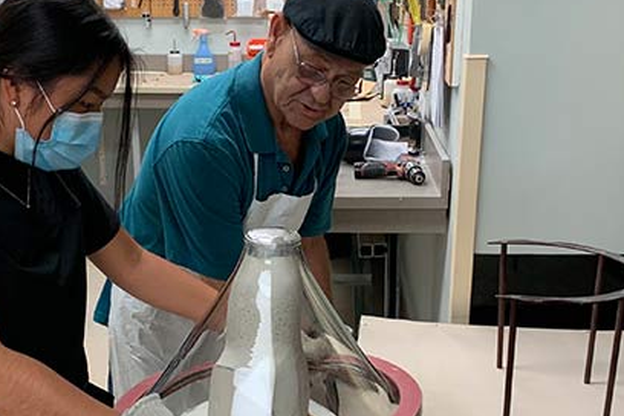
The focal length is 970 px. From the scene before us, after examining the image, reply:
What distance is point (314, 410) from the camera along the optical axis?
1189mm

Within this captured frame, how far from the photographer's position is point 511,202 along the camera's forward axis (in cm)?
217

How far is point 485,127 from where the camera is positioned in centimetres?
214

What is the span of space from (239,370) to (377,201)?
4.36ft

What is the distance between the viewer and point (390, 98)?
385cm

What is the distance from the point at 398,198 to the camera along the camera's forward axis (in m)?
2.38

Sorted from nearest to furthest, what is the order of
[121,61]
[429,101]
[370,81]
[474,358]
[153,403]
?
[153,403], [121,61], [474,358], [429,101], [370,81]

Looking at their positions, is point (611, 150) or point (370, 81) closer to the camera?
point (611, 150)

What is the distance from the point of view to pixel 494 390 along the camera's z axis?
5.99ft

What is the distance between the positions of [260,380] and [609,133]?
126 cm

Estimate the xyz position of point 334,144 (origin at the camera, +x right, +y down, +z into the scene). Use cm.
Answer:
(4, -12, 192)

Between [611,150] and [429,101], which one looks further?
[429,101]

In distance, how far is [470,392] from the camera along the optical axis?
5.97 feet

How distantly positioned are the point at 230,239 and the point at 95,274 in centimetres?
304

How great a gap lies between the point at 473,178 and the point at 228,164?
72 centimetres

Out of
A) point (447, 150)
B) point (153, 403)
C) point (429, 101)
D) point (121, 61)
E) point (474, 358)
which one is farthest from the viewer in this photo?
point (429, 101)

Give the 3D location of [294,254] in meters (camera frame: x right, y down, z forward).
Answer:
(-0.02, 0.06, 1.14)

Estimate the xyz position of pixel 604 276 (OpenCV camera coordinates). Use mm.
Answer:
(639, 152, 2191)

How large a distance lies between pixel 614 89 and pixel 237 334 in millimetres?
1264

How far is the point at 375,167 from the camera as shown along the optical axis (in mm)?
2668

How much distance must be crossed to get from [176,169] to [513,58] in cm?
83

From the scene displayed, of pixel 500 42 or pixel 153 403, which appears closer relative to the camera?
pixel 153 403

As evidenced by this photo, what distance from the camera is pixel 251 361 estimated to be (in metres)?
1.13
